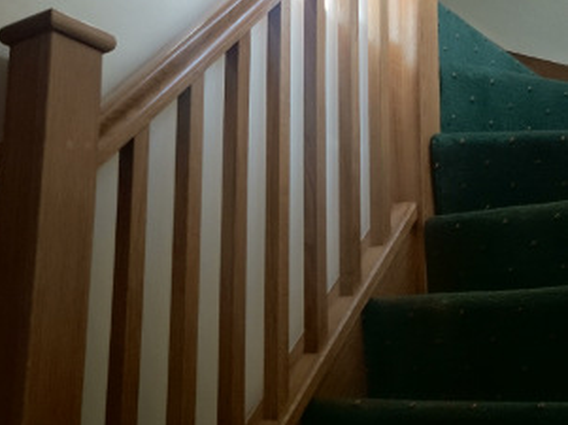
the flat newel cap max extent (cm):
12
distance camera to the flat newel cap (cm):
150
